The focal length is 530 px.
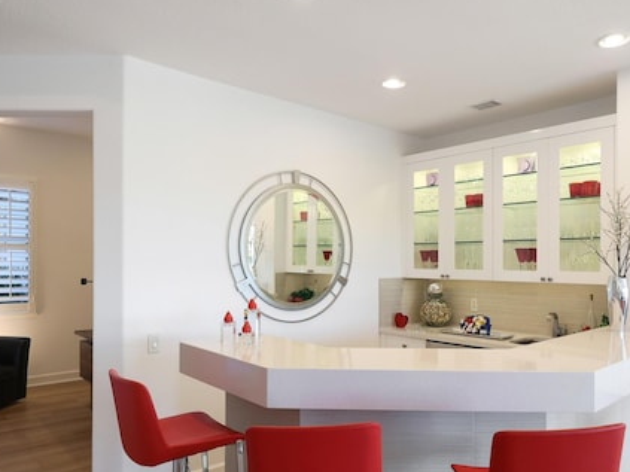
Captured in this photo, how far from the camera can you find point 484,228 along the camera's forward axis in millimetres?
4095

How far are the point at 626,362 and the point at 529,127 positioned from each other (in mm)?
2648

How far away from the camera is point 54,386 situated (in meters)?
6.24

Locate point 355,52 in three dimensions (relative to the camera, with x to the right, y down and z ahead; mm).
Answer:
(235, -1030, 3017)

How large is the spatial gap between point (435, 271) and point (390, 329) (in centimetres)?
64

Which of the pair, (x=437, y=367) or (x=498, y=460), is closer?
(x=498, y=460)

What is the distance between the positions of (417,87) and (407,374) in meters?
2.35

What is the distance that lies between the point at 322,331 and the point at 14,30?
2.74 metres

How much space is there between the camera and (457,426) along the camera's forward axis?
6.74ft

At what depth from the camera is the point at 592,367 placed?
72.0 inches

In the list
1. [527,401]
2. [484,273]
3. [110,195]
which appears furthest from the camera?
[484,273]

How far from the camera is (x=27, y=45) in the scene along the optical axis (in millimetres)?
3081

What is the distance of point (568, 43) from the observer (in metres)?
2.78

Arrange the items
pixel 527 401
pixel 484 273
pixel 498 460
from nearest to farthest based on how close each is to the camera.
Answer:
pixel 498 460 < pixel 527 401 < pixel 484 273

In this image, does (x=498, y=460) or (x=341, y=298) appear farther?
(x=341, y=298)

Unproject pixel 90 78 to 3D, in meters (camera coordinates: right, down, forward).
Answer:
(-1.29, -0.91, 3.22)

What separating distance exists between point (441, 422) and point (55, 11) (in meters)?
2.56

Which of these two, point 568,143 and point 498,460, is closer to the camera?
point 498,460

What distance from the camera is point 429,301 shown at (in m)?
4.77

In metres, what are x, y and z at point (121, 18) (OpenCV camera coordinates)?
(-0.93, -1.05, 2.70)

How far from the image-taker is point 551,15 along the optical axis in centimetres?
247

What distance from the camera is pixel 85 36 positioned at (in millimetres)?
2936

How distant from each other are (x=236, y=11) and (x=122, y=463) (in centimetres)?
253
